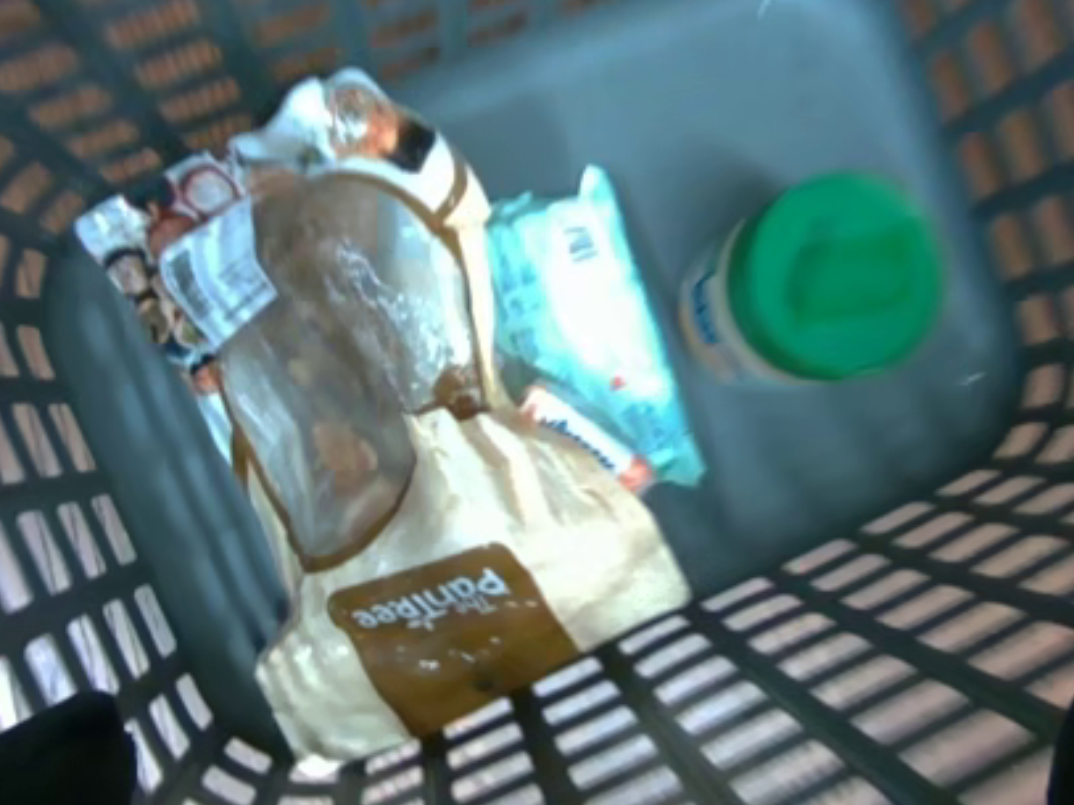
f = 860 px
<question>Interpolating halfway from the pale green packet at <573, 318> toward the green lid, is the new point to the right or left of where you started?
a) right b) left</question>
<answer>a</answer>
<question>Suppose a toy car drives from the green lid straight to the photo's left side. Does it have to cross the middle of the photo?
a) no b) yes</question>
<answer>b</answer>
